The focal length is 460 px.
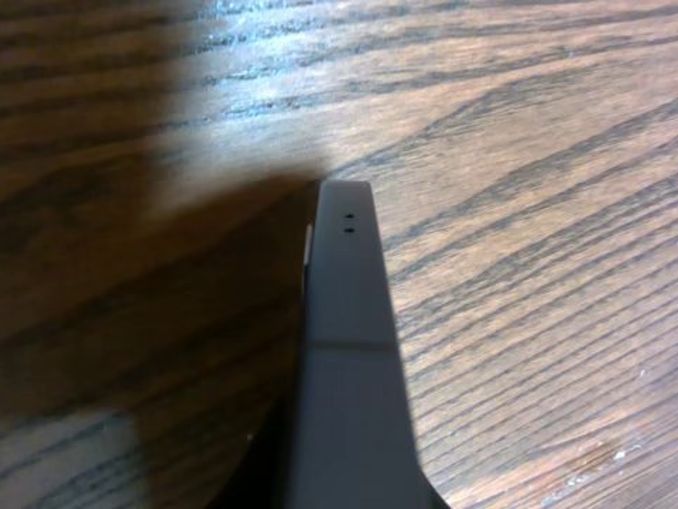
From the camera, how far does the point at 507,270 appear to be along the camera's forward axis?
4.47 inches

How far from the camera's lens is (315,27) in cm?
7.2

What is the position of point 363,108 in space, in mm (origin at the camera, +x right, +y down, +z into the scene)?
(4, -26, 81)

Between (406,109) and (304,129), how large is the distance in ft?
0.066

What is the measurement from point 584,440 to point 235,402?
0.135 metres

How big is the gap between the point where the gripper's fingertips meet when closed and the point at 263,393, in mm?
11

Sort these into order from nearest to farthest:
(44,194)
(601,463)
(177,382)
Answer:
(44,194) < (177,382) < (601,463)

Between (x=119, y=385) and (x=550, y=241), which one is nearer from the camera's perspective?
(x=119, y=385)

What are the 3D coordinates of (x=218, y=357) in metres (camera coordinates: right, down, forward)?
(-0.024, 0.020, 0.088)

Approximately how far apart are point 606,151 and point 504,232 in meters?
0.032

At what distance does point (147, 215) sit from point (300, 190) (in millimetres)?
26

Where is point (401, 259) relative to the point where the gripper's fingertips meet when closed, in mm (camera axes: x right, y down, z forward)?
(19, -33, 3)

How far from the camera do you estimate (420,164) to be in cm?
9.1

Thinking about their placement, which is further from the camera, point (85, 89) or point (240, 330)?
point (240, 330)

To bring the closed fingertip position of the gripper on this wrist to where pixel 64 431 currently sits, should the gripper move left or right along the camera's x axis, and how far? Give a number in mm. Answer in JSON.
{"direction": "left", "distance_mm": 45}

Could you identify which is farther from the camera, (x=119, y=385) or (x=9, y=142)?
(x=119, y=385)

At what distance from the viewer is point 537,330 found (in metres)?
0.128

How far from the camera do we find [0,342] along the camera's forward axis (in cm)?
7.0

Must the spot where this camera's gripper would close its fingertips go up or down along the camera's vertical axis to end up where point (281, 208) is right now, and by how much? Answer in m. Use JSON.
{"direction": "up", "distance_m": 0.042}

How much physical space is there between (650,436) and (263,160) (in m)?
0.199

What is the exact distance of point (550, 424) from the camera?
15.3cm

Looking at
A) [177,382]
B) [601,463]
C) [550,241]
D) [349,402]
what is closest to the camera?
[349,402]

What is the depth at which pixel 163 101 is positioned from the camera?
6.7 centimetres

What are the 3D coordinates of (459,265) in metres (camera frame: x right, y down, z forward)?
(0.027, 0.002, 0.106)

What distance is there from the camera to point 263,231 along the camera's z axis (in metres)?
0.082

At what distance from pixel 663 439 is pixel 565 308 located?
11.5 centimetres

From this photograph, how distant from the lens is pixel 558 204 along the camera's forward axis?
0.112m
